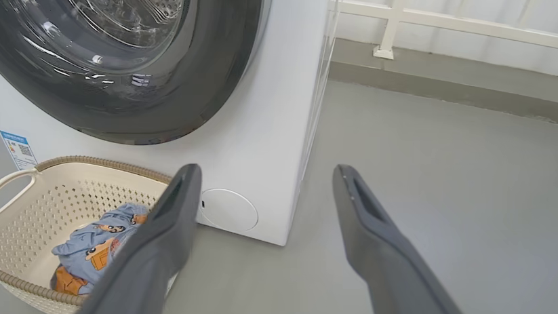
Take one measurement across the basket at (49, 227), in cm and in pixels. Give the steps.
Actual size ~ 22.7 cm
Edges: (5, 287), (100, 159)
Size in pixels = sqrt((100 - 5)**2 + (287 - 159)**2) = 159 px
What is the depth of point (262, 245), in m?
0.597
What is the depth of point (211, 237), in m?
0.605
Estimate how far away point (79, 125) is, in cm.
49.0
